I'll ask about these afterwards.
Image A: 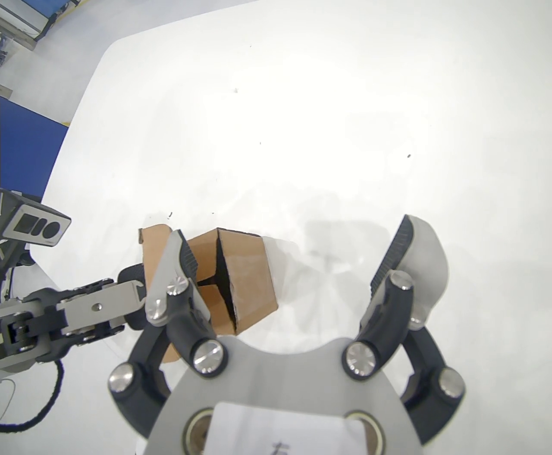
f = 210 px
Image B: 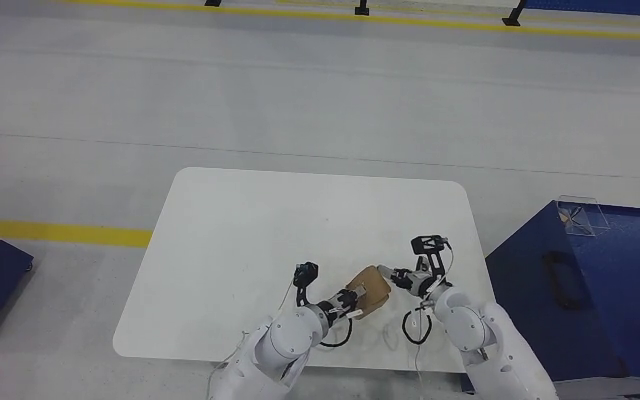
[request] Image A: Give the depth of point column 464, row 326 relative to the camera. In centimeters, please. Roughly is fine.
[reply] 16 cm
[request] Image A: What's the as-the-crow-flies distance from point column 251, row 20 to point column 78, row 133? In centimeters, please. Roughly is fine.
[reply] 49 cm
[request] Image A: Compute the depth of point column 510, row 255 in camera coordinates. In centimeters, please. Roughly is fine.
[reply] 16 cm
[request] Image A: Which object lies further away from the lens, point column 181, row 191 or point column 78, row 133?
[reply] point column 78, row 133
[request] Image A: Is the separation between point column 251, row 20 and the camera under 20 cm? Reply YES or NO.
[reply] NO
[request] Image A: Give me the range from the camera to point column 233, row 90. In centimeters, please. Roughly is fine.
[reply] 31 cm
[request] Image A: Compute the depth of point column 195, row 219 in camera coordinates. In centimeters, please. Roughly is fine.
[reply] 28 cm
